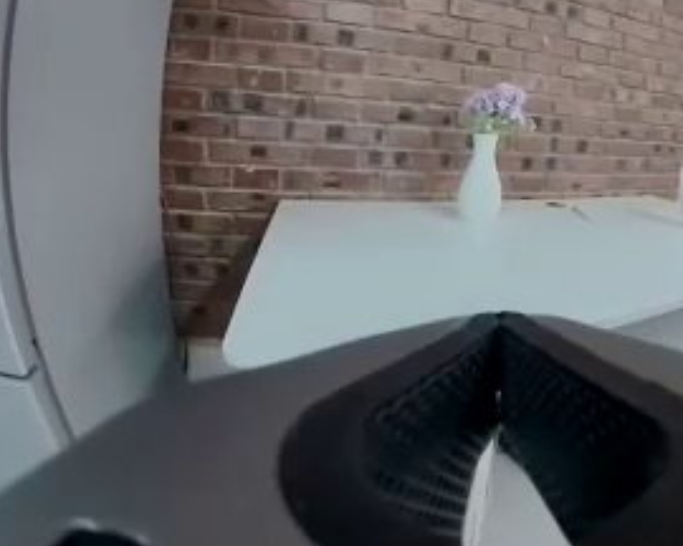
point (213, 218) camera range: 98.5 cm.
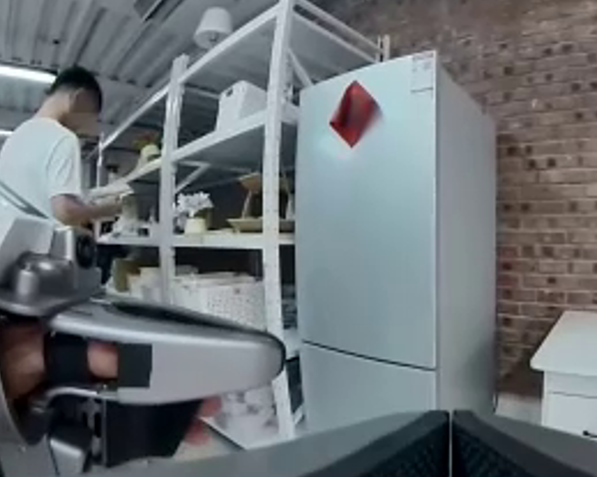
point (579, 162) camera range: 93.7 cm.
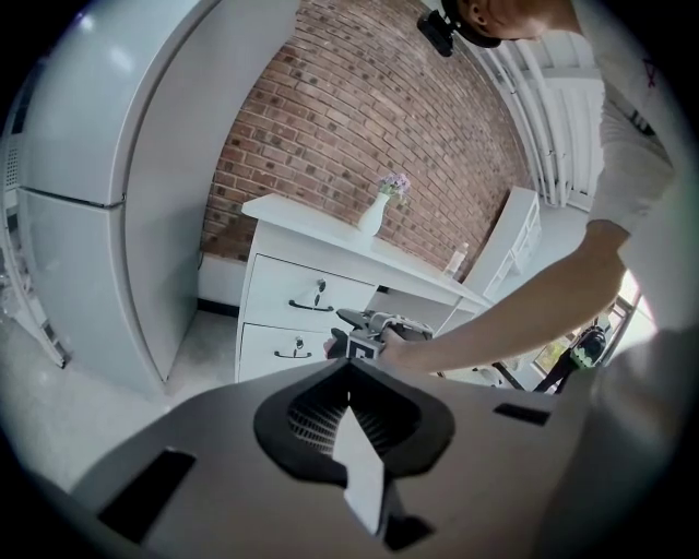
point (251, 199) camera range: 65.5 cm.
